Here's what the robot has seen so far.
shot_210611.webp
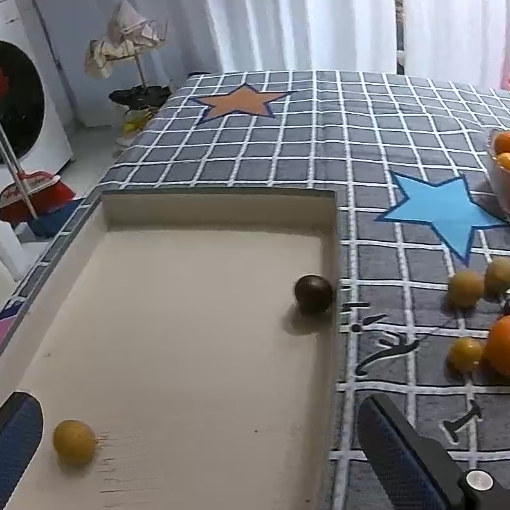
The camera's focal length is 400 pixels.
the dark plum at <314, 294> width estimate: 0.03 m.
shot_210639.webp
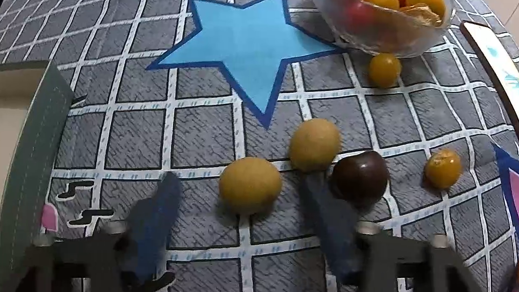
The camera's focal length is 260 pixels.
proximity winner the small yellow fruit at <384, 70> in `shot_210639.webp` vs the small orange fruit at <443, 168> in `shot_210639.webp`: The small orange fruit.
